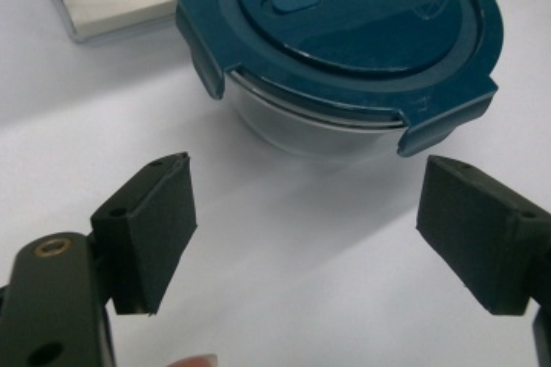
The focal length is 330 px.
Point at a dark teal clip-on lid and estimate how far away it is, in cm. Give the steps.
Position in the image: (374, 61)
Edge pixels: (201, 77), (489, 77)
Span in the image = 489 - 201 = 288 px
Real span ≈ 12.3 cm
Distance = focal length · real span / span in the image = 330 · 12.3 / 288 = 14.1 cm
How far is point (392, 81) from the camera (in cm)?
13.7
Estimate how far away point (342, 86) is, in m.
0.132
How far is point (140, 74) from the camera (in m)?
0.205
